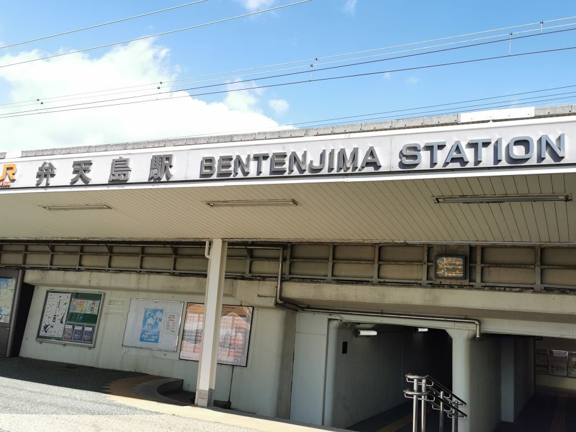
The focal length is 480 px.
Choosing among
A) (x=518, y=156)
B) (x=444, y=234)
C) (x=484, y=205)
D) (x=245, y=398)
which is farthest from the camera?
(x=245, y=398)

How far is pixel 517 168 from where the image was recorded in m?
5.44

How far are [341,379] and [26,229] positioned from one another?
340 inches

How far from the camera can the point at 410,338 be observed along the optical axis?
1656 cm

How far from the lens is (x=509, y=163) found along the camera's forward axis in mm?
5461

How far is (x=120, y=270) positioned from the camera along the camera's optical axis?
44.7ft

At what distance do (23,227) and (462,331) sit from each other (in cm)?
1058

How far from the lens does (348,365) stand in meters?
12.5

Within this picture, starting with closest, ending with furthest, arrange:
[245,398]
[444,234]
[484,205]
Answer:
[484,205]
[444,234]
[245,398]

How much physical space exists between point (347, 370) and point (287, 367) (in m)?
1.70

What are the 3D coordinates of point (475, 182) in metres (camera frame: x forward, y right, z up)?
(5.91, 2.29, 0.41)

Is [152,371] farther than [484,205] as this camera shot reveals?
Yes

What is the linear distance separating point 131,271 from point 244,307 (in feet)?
11.5

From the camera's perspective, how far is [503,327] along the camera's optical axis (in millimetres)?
10391

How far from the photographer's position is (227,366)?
12.2 m

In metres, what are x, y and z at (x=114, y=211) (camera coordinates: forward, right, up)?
(9.22, -3.31, 0.09)

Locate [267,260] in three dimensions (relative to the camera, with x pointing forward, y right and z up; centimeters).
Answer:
(1193, -51, -110)

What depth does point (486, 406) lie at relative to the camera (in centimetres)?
1226

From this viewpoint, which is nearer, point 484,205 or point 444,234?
point 484,205

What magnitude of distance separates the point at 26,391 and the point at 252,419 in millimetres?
4308

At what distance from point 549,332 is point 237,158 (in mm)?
7444

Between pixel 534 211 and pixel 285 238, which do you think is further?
pixel 285 238

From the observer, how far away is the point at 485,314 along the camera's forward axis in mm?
10188
